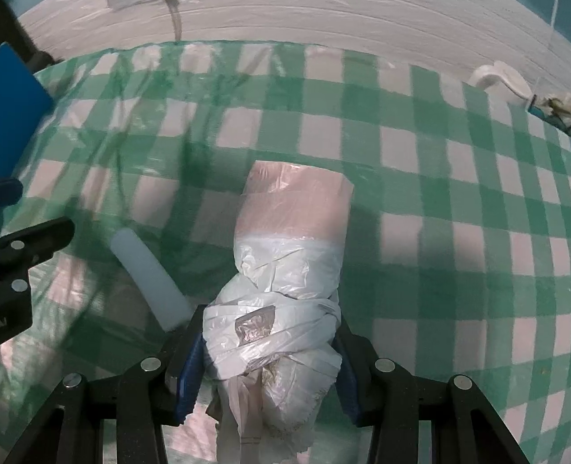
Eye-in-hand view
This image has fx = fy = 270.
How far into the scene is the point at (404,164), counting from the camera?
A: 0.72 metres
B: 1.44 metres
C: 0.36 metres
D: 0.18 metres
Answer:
D
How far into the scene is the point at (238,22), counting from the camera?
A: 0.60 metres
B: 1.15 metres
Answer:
A
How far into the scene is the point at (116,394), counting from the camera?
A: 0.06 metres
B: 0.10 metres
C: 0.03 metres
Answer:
A
